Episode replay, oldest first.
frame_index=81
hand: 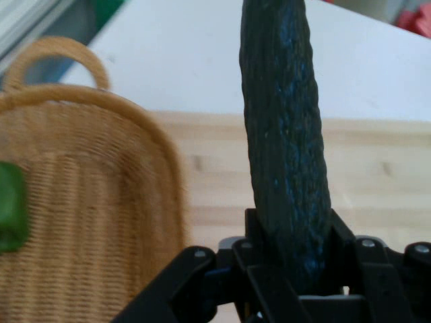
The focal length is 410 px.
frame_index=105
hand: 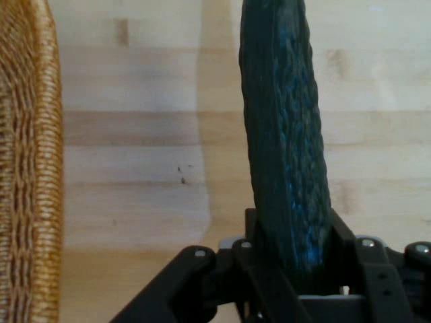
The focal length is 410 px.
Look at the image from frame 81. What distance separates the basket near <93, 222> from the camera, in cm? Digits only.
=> 43.4
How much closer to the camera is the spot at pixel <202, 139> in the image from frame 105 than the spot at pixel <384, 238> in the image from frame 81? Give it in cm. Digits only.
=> 20.8
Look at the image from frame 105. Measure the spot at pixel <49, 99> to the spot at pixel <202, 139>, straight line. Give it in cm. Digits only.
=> 10.4
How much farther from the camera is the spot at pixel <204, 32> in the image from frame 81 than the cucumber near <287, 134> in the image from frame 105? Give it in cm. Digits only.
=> 47.3
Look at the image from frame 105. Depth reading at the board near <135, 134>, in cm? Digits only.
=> 26.8
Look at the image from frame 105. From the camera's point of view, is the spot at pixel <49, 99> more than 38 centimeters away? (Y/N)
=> N
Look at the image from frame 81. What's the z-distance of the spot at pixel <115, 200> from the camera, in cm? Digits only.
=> 44.9
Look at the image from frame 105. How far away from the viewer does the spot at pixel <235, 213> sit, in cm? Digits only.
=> 25.8
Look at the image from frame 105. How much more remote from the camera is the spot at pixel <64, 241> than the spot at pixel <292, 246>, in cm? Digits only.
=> 10.3
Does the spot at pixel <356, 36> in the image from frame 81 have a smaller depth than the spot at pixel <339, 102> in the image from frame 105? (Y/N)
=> N
